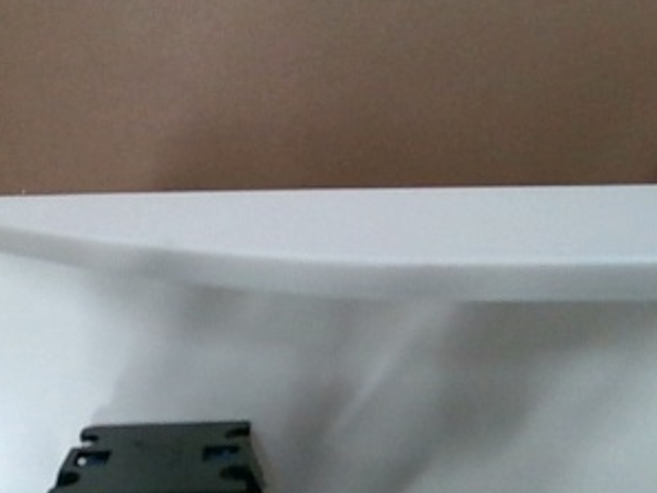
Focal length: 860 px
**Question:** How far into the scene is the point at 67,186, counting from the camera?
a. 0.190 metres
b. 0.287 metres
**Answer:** b

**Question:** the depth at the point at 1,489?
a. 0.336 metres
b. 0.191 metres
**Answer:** b

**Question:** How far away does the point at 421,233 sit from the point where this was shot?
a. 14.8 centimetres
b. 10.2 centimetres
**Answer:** a

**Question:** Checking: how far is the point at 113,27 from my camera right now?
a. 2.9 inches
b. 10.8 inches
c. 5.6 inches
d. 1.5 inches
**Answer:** b

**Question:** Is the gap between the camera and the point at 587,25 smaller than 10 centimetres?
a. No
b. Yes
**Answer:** a

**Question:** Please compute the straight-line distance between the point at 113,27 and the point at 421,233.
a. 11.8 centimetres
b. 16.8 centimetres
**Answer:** b

